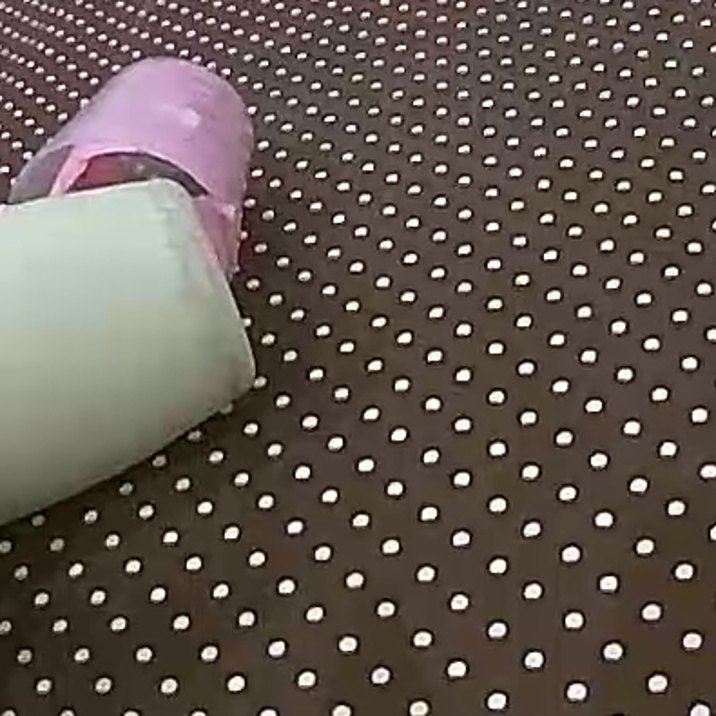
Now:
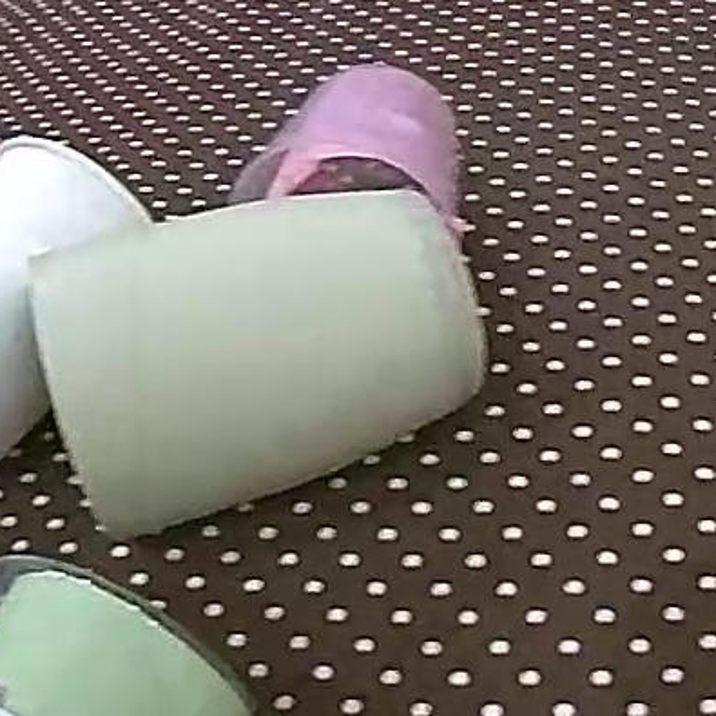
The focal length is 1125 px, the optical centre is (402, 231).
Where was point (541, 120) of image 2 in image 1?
[350, 98]
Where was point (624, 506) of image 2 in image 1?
[411, 490]
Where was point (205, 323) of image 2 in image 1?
out of view
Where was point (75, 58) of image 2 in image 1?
out of view
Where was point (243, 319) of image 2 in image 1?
out of view
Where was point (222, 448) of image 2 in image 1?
out of view
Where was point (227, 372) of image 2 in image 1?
out of view
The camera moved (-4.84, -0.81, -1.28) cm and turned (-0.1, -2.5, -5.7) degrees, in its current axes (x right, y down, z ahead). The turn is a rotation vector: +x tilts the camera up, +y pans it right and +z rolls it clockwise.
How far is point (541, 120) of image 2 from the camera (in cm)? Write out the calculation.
Match in image 1: (350, 98)
Lens distortion: small
With the camera's turn undone = (350, 98) rotated by (0.1, 2.5, 5.7) degrees = (413, 94)
Shift in x = 413 − 541 = -128 px
Pixels from centre = 413 − 402 = 11 px
Depth = (focal length × move right − pixels from centre × move ahead) ÷ shift = (1125 × (-4.84) − 11 × (-1.28)) ÷ (-128) = (-5445 − (-14.08)) ÷ (-128) = -5430.92 ÷ (-128) = 42.4 cm
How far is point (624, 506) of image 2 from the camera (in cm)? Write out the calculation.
Match in image 1: (411, 490)
Lens distortion: too large to triangulate
Estimated depth ≈ 27.4 cm
